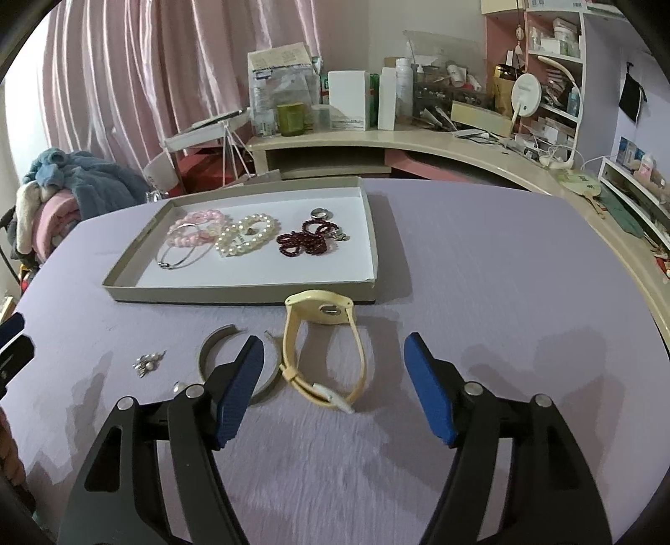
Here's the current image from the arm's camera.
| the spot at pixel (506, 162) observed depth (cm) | 50.8 |
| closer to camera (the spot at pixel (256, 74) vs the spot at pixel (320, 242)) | spot at pixel (320, 242) |
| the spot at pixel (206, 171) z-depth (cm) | 67.6 |
